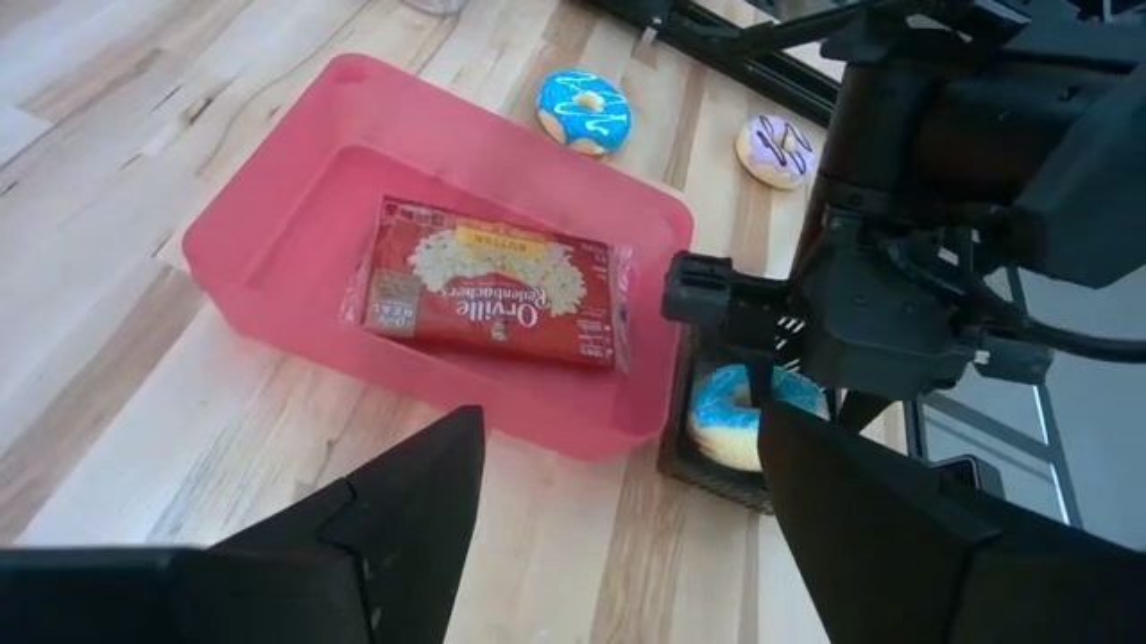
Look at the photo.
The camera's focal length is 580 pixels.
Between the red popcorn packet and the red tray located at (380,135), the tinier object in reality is the red popcorn packet.
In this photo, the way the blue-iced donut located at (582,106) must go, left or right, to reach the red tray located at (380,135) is left.
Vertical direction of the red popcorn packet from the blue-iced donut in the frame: down
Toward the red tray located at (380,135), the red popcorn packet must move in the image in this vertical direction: up.
